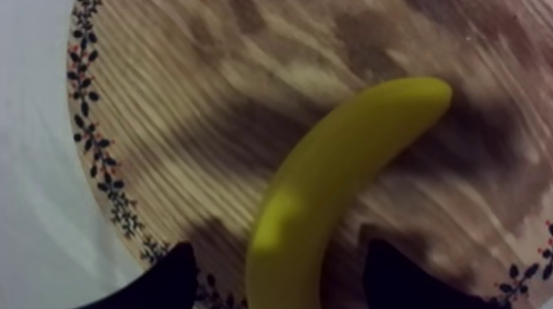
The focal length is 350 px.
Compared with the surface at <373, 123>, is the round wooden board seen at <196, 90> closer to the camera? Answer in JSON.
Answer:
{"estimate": false}
